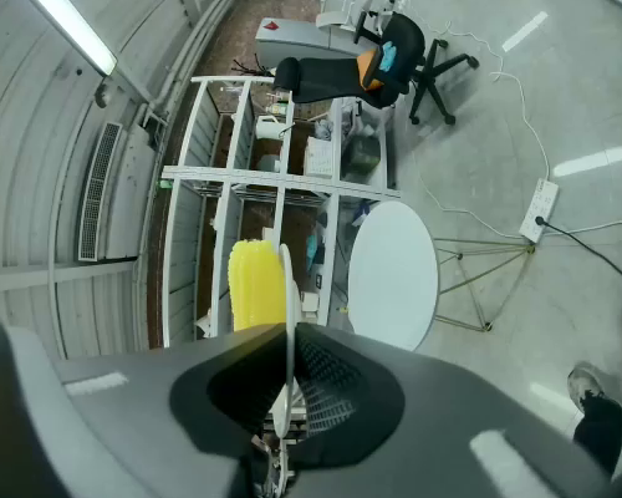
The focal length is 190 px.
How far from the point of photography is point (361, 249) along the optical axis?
28.88 inches

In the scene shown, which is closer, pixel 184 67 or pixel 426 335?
pixel 426 335

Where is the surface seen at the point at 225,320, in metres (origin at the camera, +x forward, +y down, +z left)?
(1.583, 0.669, 0.764)

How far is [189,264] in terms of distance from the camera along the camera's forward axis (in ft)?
5.380

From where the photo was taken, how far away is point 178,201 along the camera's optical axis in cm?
124.7

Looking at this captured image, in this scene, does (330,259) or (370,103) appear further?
(330,259)

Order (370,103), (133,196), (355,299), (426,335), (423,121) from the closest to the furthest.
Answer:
(426,335) → (355,299) → (370,103) → (423,121) → (133,196)

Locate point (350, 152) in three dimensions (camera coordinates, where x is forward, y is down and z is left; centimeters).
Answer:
(150.5, -82.9, -35.3)

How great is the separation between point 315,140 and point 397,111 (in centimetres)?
88.3

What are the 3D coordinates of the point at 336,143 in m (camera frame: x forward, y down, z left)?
(1.381, -0.841, -0.218)

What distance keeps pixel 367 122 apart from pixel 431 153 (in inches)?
23.99

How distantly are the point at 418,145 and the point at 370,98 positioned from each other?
53.3 cm

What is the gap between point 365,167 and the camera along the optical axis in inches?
61.12

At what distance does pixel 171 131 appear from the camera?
1.639m

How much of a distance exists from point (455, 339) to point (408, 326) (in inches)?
29.09

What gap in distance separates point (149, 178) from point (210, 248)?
3.514ft

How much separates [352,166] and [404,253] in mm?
1307

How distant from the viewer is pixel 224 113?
1719 millimetres

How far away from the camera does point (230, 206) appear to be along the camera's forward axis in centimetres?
143.9

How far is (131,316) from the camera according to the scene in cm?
164.7

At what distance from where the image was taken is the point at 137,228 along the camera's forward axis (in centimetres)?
150.5

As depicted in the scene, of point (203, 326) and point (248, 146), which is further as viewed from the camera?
point (248, 146)

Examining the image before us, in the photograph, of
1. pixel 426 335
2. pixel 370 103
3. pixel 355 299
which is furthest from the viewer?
pixel 370 103
